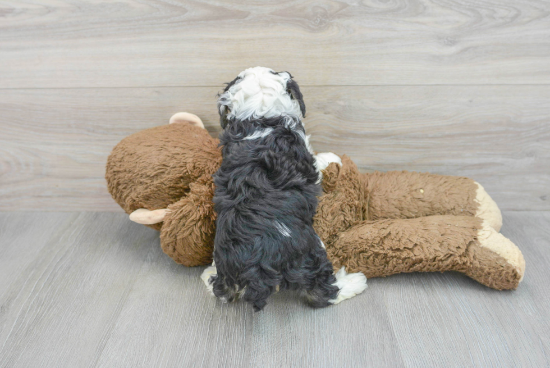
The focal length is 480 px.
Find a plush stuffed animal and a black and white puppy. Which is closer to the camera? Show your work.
Plush stuffed animal: pixel (341, 217), depth ~ 67.4 cm
Black and white puppy: pixel (270, 198), depth ~ 60.0 cm
Compare the depths: 60.0 < 67.4
Closer: black and white puppy
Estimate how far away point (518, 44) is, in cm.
72.9
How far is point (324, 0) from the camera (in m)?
0.708
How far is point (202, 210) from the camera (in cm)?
65.6
